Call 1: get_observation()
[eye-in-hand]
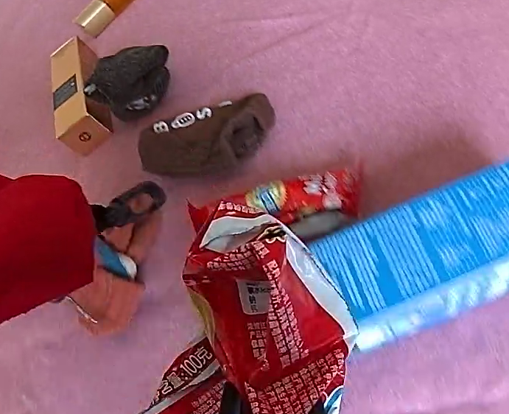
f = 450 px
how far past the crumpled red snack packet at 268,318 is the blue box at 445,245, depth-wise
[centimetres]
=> 7.5
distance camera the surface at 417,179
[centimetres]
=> 24.4
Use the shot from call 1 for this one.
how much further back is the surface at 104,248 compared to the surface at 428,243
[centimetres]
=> 8.9
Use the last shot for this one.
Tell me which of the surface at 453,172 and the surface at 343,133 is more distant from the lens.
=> surface at 343,133
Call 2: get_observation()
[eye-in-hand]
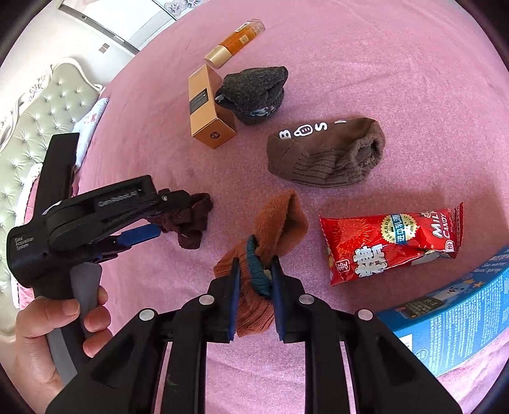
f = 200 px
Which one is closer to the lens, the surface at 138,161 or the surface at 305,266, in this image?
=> surface at 305,266
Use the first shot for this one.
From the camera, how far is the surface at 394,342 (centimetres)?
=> 20.9
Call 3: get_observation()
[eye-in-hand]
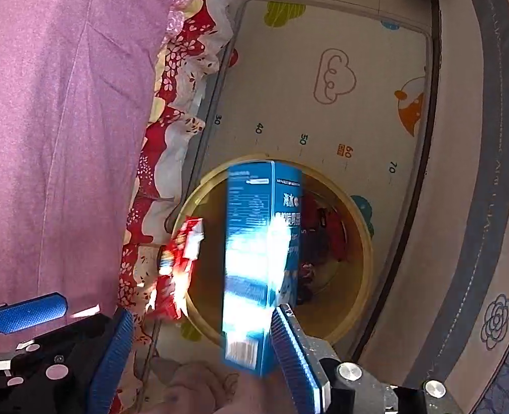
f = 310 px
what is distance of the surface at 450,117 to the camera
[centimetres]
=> 43.4
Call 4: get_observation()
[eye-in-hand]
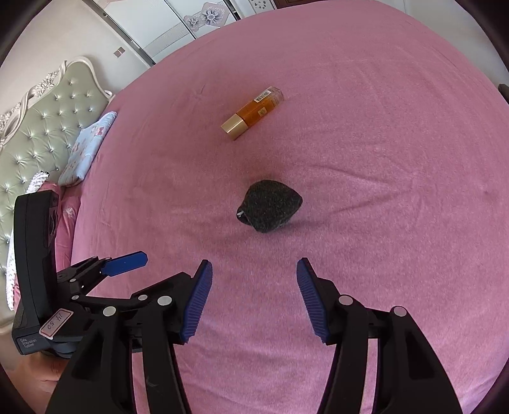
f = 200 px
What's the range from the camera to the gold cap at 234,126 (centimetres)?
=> 29.9
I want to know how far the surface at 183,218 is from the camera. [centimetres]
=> 30.3
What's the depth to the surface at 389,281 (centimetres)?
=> 15.9
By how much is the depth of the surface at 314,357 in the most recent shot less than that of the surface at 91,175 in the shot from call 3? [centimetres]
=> 16.4
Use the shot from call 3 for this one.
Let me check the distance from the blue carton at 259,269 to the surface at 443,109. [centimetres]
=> 48.4
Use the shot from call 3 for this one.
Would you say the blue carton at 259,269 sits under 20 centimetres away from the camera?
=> no
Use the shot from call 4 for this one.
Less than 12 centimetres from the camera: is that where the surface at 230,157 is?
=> no
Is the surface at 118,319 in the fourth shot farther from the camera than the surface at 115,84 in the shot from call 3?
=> no
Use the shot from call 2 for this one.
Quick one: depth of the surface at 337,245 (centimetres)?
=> 11.5
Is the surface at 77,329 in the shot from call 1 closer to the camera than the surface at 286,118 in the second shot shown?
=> no
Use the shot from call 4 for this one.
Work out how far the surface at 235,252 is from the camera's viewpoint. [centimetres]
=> 24.4
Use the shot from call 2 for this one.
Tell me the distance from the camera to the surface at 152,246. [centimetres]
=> 23.0
